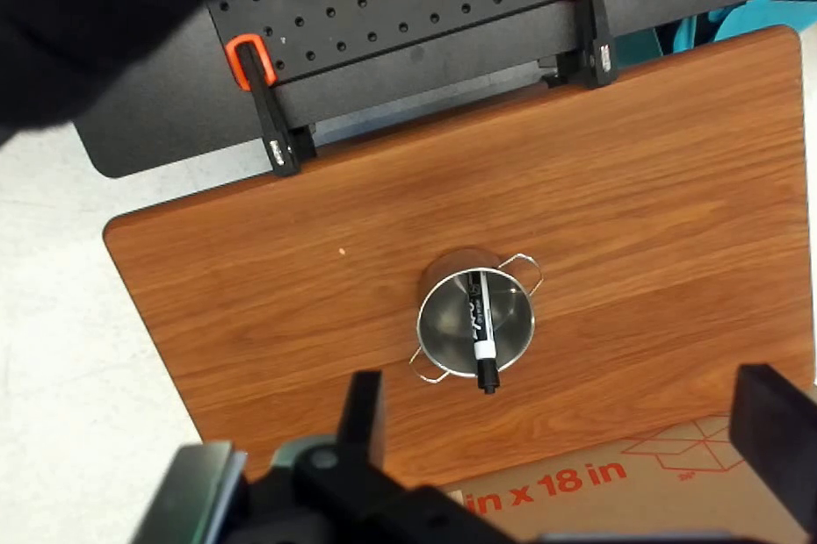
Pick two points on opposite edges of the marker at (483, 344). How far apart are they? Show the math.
True size ≈ 10.4 cm
Edge pixels: (475, 271), (489, 393)
Apparent size = √((489 − 475)² + (393 − 271)²) = 123 px
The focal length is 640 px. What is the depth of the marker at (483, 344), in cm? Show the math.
Depth = focal length × true size / apparent size = 640 × 10.4 / 123 = 54.1 cm
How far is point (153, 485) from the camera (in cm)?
155.2
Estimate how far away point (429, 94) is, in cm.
59.0
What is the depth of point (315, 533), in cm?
10.3
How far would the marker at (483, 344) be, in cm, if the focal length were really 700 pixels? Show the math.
Depth = focal length × true size / apparent size = 700 × 10.4 / 123 = 59.2 cm
